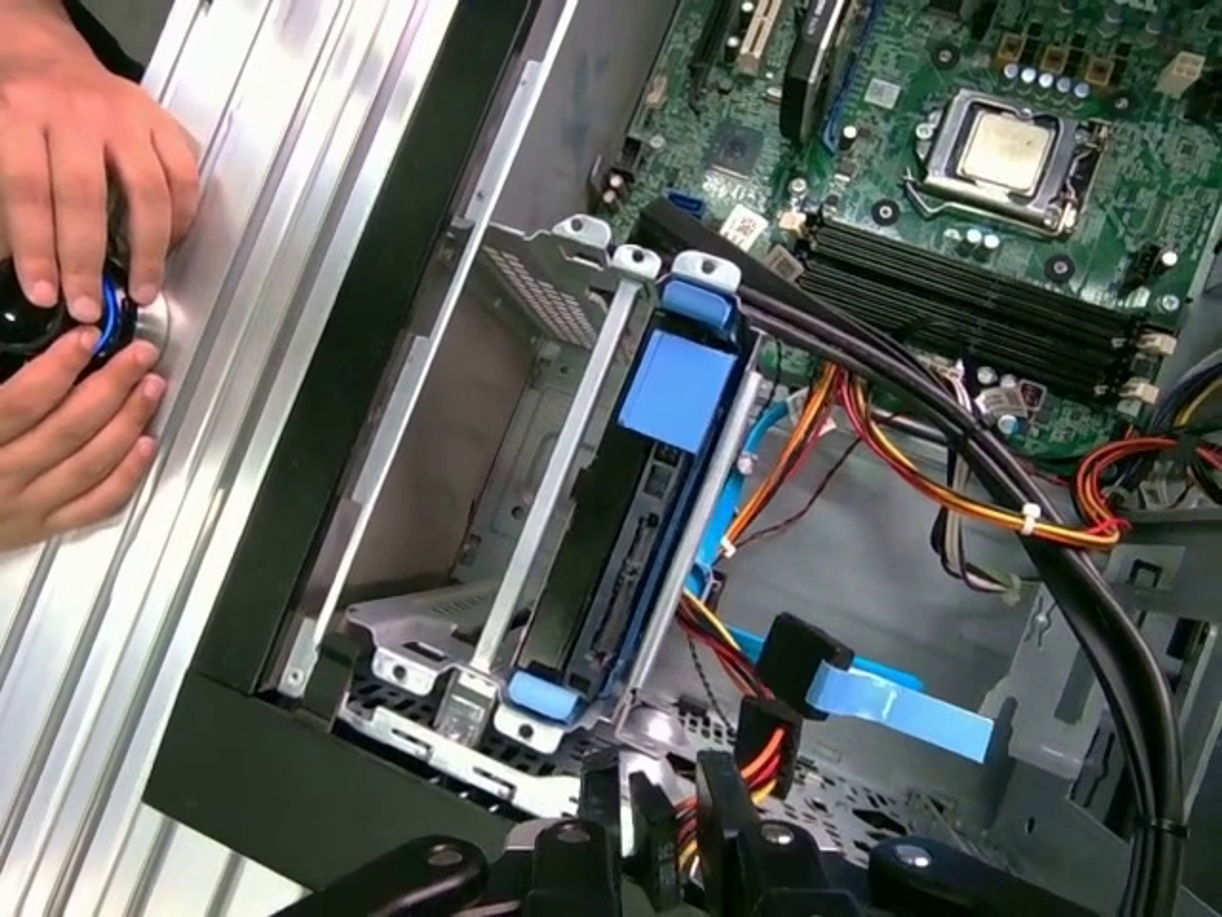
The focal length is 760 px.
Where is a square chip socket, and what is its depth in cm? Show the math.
Location: (1007, 161)
Edge pixels: (918, 145), (1090, 189)
Size in pixels = √((1090 − 918)² + (189 − 145)²) = 178 px
Actual size ≈ 7.3 cm
Distance = focal length × actual size ÷ size in pixels = 760 × 7.3 ÷ 178 = 31.2 cm
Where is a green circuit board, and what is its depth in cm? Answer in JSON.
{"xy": [1156, 186], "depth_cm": 31.3}
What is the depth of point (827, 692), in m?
0.129
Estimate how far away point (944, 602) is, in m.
0.326
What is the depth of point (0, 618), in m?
0.386
